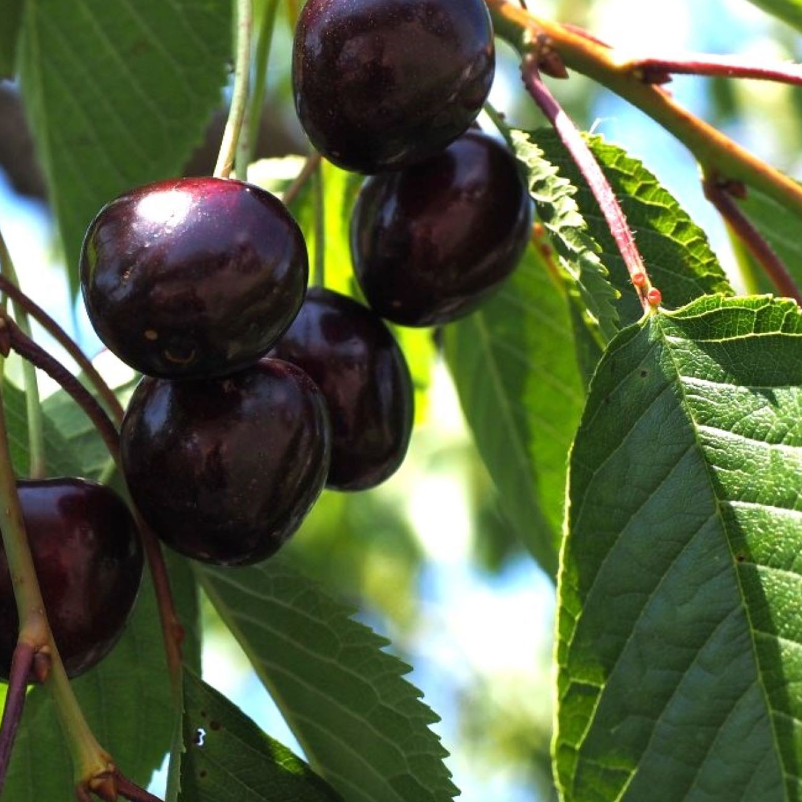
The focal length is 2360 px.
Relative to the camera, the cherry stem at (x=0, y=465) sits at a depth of 251 mm.
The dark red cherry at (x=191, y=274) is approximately 23 mm in width.
